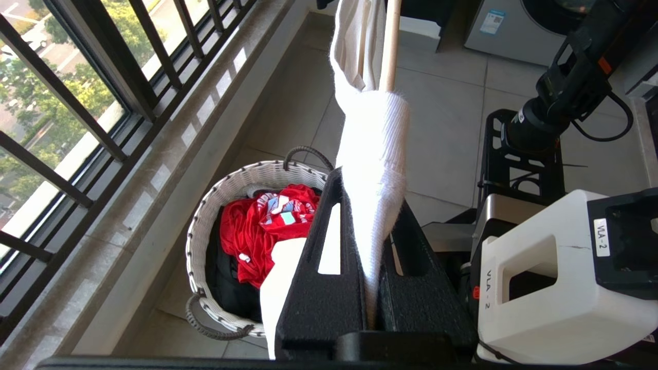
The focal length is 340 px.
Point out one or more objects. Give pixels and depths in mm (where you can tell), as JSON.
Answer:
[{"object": "white fabric", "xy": [375, 133]}, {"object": "laundry basket", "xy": [206, 226], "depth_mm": 741}]

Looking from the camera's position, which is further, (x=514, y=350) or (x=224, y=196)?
(x=224, y=196)

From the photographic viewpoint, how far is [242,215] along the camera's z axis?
0.738 metres

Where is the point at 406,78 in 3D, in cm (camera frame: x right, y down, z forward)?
(32.9, -46.9, 141.1)

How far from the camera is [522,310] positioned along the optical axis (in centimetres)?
40.7

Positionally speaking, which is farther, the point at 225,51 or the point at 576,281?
the point at 225,51

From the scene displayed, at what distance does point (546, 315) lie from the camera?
14.08 inches

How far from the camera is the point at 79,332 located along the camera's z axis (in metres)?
0.666

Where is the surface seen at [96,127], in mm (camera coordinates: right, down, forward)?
(-489, -129, 692)

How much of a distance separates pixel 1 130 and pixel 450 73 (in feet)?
4.763

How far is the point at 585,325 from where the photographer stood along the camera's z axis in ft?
1.061

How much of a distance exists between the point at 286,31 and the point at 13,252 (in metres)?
1.102

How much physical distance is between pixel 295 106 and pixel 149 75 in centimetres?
53.8

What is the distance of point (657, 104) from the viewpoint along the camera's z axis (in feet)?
4.381

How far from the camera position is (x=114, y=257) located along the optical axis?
28.40 inches

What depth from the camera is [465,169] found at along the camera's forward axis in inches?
46.24

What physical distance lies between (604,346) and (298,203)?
535 mm

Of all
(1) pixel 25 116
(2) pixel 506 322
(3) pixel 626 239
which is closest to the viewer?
(3) pixel 626 239
